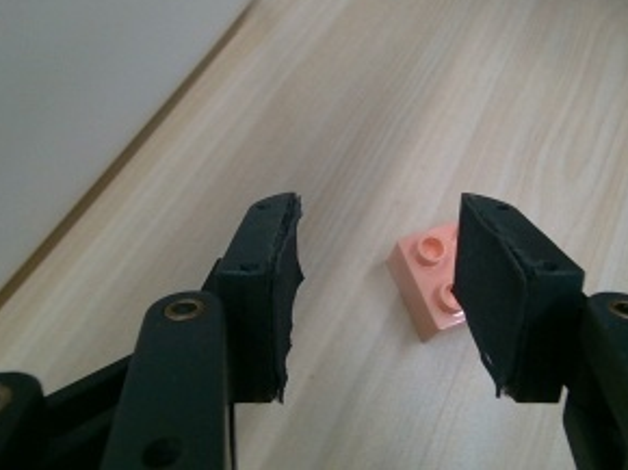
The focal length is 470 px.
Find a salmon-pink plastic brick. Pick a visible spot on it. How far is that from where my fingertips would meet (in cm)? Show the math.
Where the fingertips would meet: at (382, 236), depth: about 11.2 cm
Salmon-pink plastic brick: at (421, 260), depth: about 14.8 cm
Ahead = object depth - fingertip depth = 14.8 - 11.2 = 3.6 cm
Right of the fingertips: about 1.6 cm
Down from the fingertips: about 1.0 cm
Distance = sqrt(ahead^2 + right^2 + down^2) = sqrt(3.6^2 + 1.6^2 + 1.0^2) = 4.1 cm
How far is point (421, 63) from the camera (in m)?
0.214
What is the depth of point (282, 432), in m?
0.141
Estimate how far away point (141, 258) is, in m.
0.160
